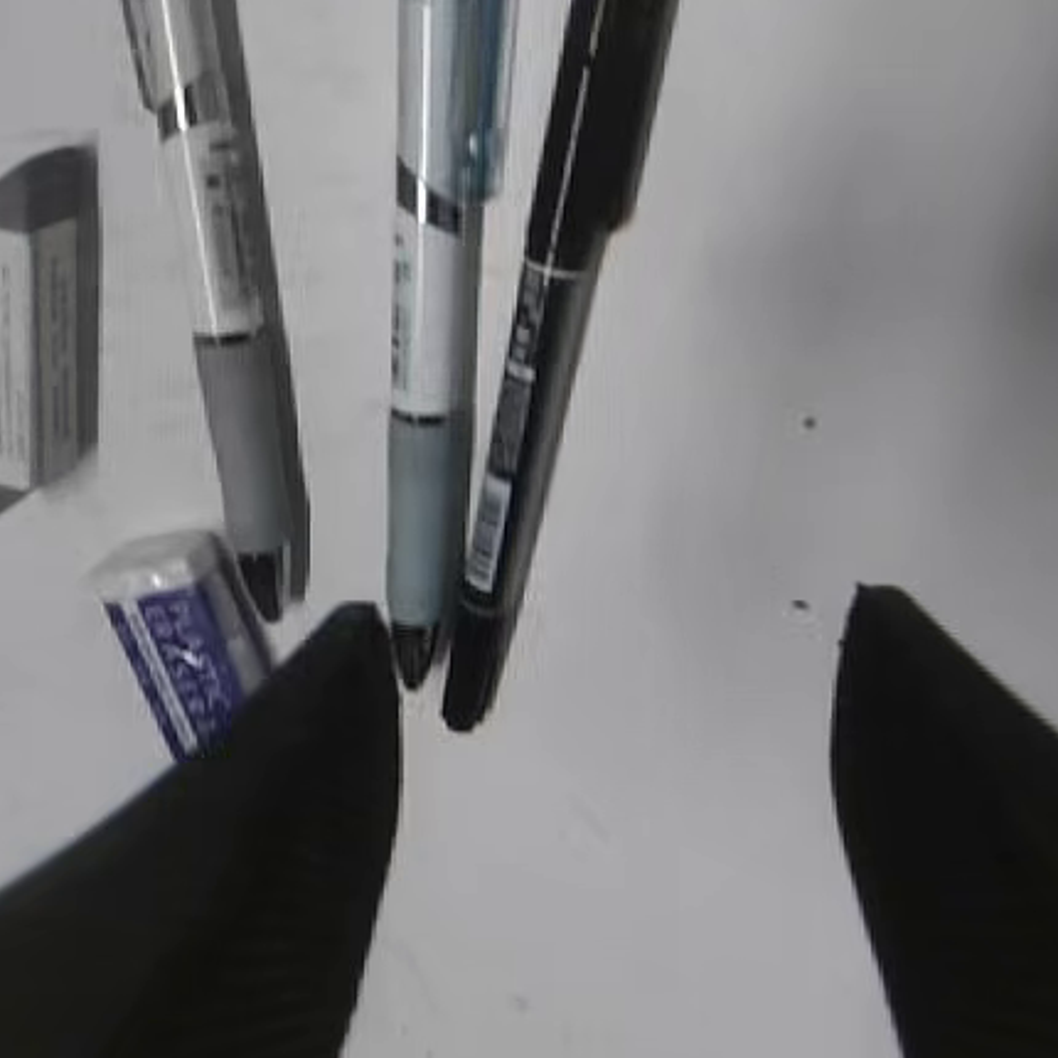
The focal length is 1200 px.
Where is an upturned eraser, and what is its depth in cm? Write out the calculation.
Position in the image: (43, 323)
Opposite edges: (35, 153), (35, 490)
Size in the image = 490 - 153 = 337 px
Physical size ≈ 5.5 cm
Distance = focal length * physical size / size in the image = 1200 * 5.5 / 337 = 19.6 cm
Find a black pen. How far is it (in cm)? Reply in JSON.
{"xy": [564, 289], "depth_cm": 18.6}
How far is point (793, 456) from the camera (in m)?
0.199
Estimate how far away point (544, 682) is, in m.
0.222
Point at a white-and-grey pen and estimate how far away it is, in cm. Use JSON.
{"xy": [220, 237], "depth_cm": 18.9}
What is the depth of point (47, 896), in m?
0.071
